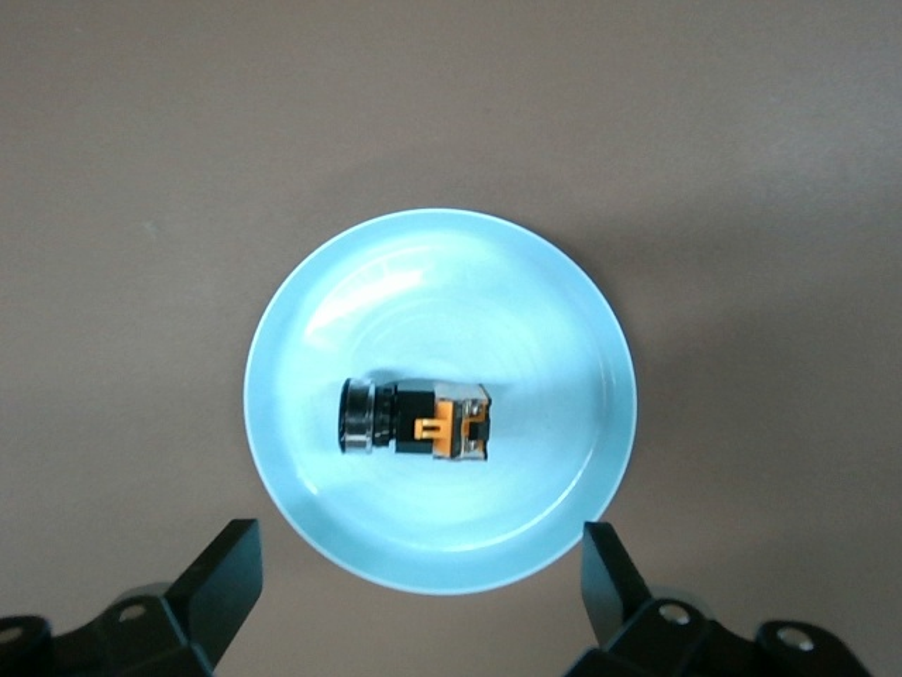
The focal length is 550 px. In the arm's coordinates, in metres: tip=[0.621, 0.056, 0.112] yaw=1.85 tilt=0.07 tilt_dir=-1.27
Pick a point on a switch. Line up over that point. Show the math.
Switch: at (415, 422)
Where the gripper would land: (445, 466)
Offset right in the picture ≈ -0.013 m
Offset up in the picture ≈ 0.021 m
Picture right, in the arm's axes = (cos(yaw), sin(yaw)) = (cos(1.85), sin(1.85)) = (-0.276, 0.961)
Picture up, in the arm's axes = (-sin(yaw), cos(yaw)) = (-0.961, -0.276)
Move = offset right · picture right + offset up · picture up = -0.013 · (-0.276, 0.961) + 0.021 · (-0.961, -0.276) = (-0.017, -0.018) m
Target = tip + move = (0.621, 0.056) + (-0.017, -0.018) = (0.604, 0.038) m
Distance to move = √((-0.017)² + (-0.018)²) = 0.025 m
Lined up before the move (within 0.02 m)? 0.025 ≥ 0.02, so no
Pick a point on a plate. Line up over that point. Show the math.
Plate: at (565, 325)
Where the gripper would land: (445, 466)
Offset right in the picture ≈ 0.056 m
Offset up in the picture ≈ 0.062 m
Picture right, in the arm's axes = (cos(yaw), sin(yaw)) = (cos(1.85), sin(1.85)) = (-0.276, 0.961)
Picture up, in the arm's axes = (-sin(yaw), cos(yaw)) = (-0.961, -0.276)
Move = offset right · picture right + offset up · picture up = 0.056 · (-0.276, 0.961) + 0.062 · (-0.961, -0.276) = (-0.075, 0.037) m
Target = tip + move = (0.621, 0.056) + (-0.075, 0.037) = (0.546, 0.093) m
Distance to move = √((-0.075)² + 0.037²) = 0.084 m
Lined up before the move (within 0.02 m)? 0.084 ≥ 0.02, so no
